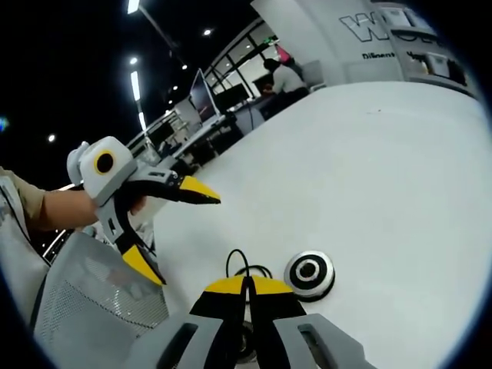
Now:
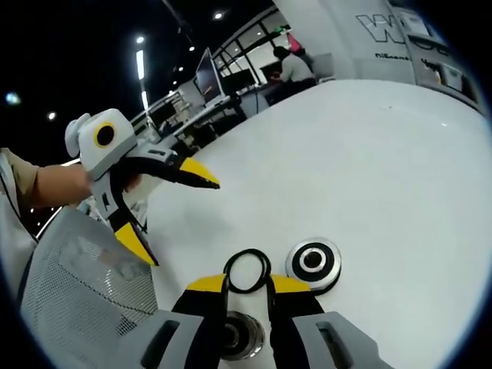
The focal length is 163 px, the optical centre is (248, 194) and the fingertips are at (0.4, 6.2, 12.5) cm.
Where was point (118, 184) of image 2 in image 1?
[122, 209]
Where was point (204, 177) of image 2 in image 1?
[204, 193]
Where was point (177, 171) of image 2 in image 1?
[178, 190]
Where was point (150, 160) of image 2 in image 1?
[151, 182]
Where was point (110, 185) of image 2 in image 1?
[115, 210]
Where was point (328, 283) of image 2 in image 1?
[322, 290]
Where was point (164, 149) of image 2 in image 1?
[164, 170]
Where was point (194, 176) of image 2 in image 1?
[194, 193]
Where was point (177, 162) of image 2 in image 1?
[177, 182]
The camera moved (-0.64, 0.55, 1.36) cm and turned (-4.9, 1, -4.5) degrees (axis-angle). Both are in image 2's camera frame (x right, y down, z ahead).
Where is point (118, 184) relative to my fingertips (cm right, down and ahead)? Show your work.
Same point in image 1: (122, 209)
Lens distortion: too large to triangulate
Estimated depth ≈ 15.6 cm
Right of the camera ≈ -16.3 cm
Down from the camera ≈ -1.2 cm
Offset = (right, down, depth) - fingertips = (-16.3, -1.2, 15.6) - (0.4, 6.2, 12.5) = (-16.7, -7.4, 3.1) cm
Between the fingers? no
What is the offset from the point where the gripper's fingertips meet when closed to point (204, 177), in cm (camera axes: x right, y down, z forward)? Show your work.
Same point in image 1: (204, 193)
Lens distortion: small
Without the rotation = (204, 193) rotated by (4.9, -1, 4.5) degrees = (201, 175)
Parallax in x = 201 - 204 = -3 px, too small to triangulate
Estimated depth ≈ 16.5 cm
Right of the camera ≈ -4.6 cm
Down from the camera ≈ -1.8 cm
Offset = (right, down, depth) - fingertips = (-4.6, -1.8, 16.5) - (0.4, 6.2, 12.5) = (-5.0, -8.0, 4.0) cm
Between the fingers? no
